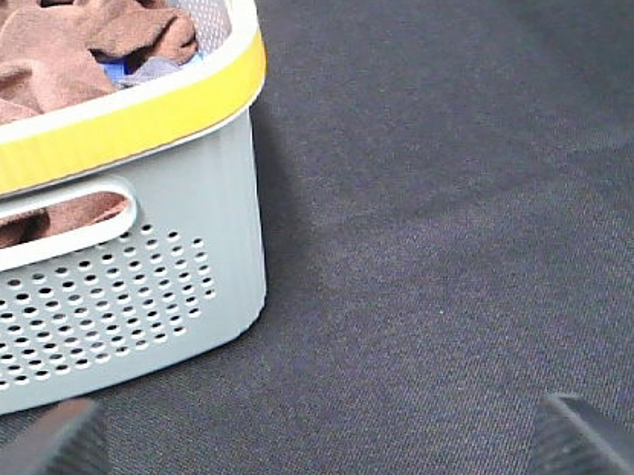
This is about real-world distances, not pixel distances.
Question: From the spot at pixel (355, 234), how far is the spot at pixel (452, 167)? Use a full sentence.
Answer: The Euclidean distance from the spot at pixel (355, 234) to the spot at pixel (452, 167) measures 9.2 centimeters.

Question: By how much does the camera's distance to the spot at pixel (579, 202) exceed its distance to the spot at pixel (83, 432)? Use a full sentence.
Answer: Behind the spot at pixel (83, 432), at a greater camera distance, sits the spot at pixel (579, 202), by 38.9 centimeters.

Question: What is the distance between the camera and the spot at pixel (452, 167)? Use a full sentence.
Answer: From the lens, the spot at pixel (452, 167) is about 52.3 centimeters away.

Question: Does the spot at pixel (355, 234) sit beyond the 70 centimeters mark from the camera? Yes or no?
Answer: No

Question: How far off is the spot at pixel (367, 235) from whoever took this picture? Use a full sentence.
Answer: Looking through the camera, the spot at pixel (367, 235) is about 48.3 centimeters away.

